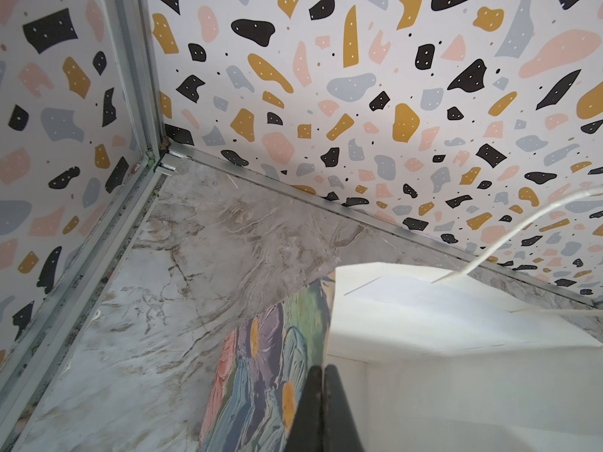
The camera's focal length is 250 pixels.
Compute the depth of the point at 81,23 in camera coordinates. Use centimetres. Digits only. -> 28.5
Which has the lower depth value, the point at 397,235 or the point at 23,301? -> point at 23,301
I want the depth gap: how far behind the point at 341,295 is the point at 38,140, in centimetres? Digits only. -> 12.3
What's the z-distance of the point at 528,47 from the camera, in centimetres? Digits only. -> 28.8
Can you estimate how far the point at 23,301 is from the point at 430,321, in centimetres? Digits only. -> 42.5
Where along the depth axis is the point at 430,321, counting from the camera, in centimetres? Digits only. -> 17.0
How far off is the point at 81,23 from the point at 38,140, in centimetres? Digits only. -> 11.9
